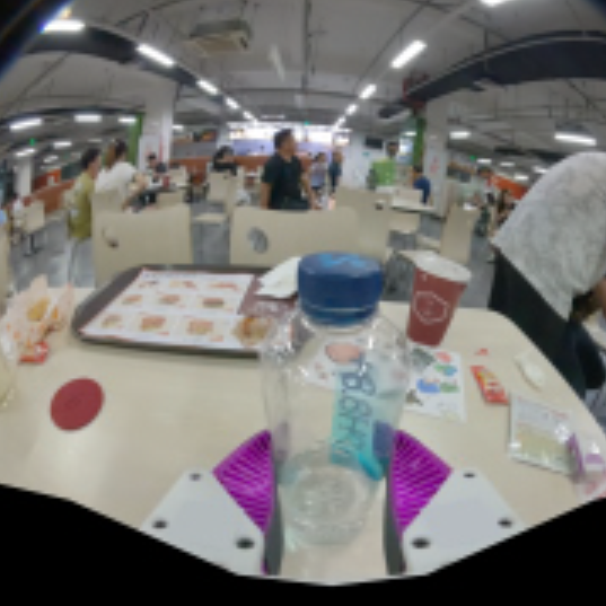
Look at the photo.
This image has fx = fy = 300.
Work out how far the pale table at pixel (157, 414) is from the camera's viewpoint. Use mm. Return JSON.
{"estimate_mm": 279}
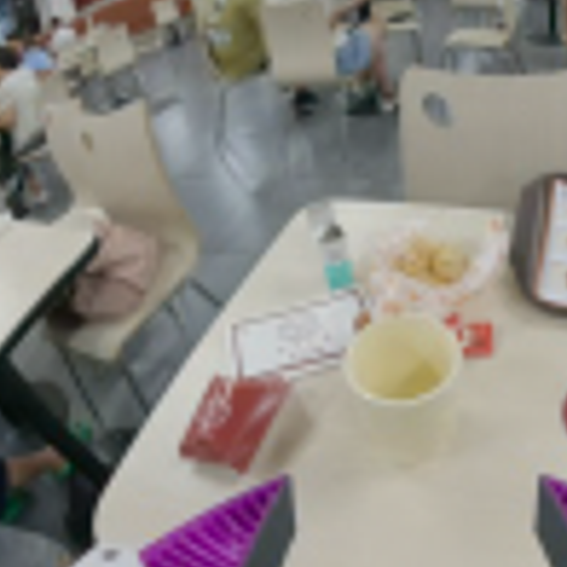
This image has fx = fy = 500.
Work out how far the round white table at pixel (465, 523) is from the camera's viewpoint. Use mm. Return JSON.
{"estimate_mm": 353}
